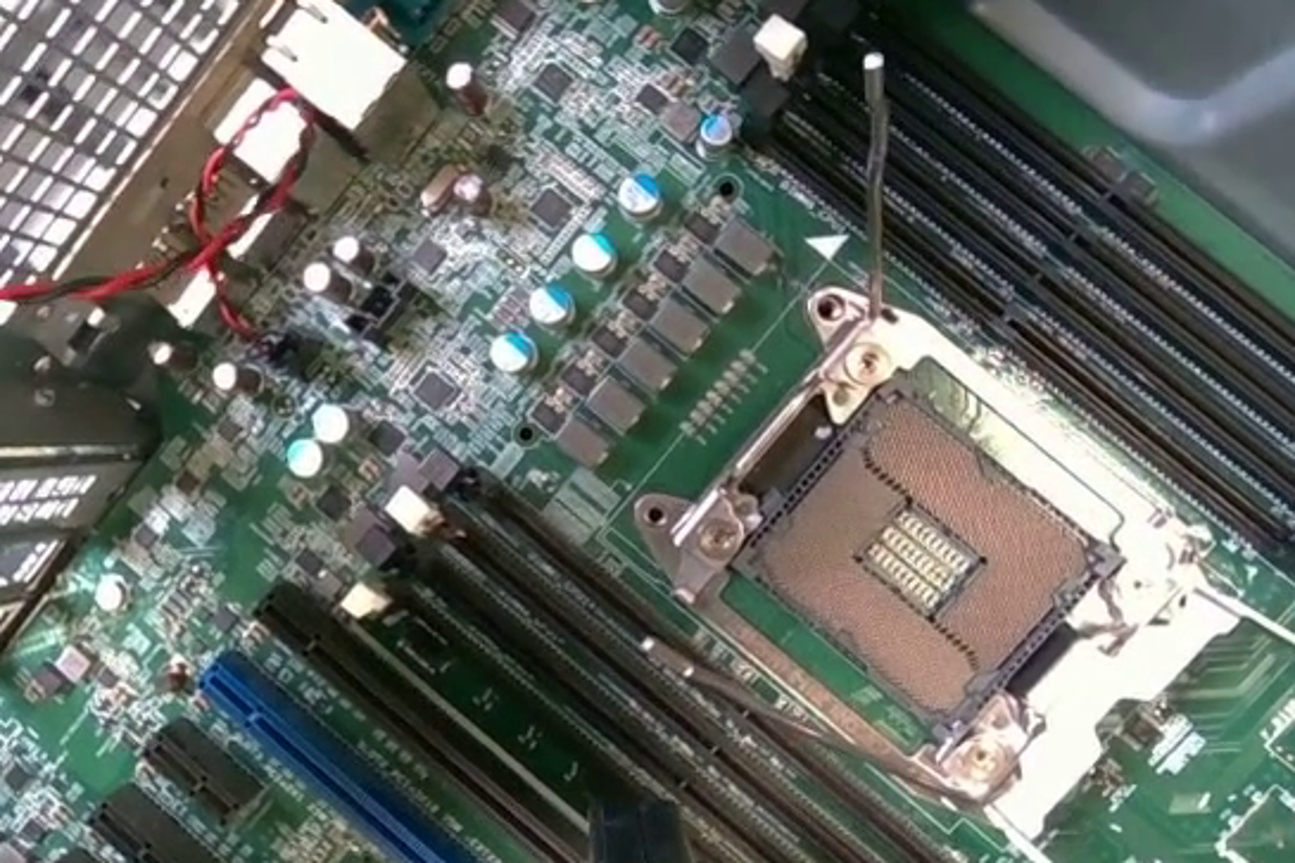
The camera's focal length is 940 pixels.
Prompt: What's the actual width across the bare processor socket? Use cm. A rough figure will do.
Response: 6

